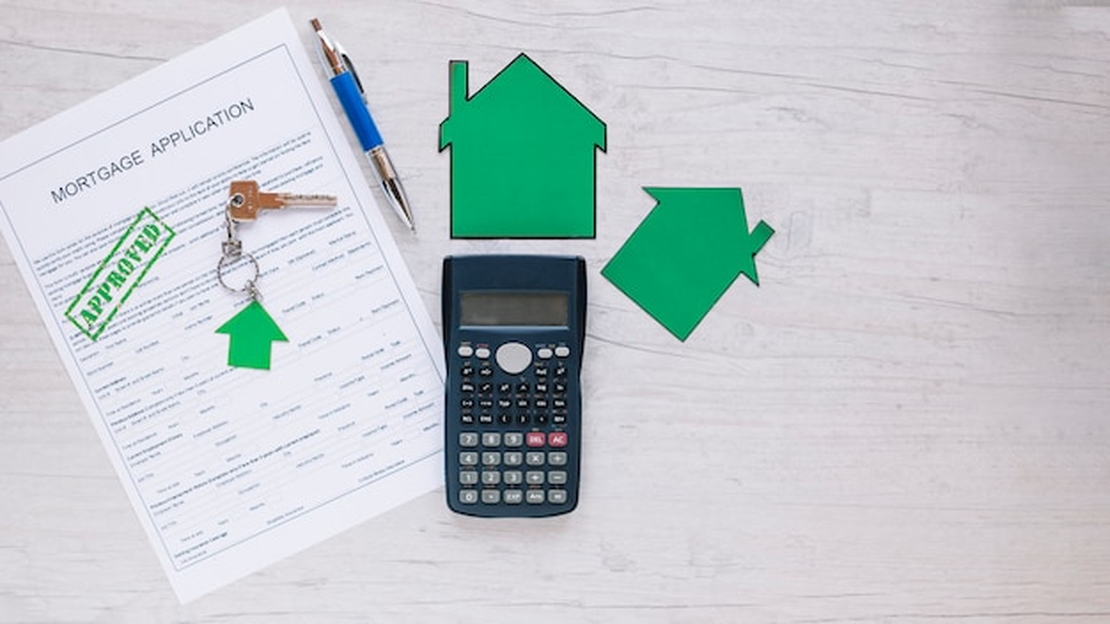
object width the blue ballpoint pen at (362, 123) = 13mm
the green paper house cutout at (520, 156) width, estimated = 98mm
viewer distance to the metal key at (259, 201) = 968mm
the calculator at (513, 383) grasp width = 78mm
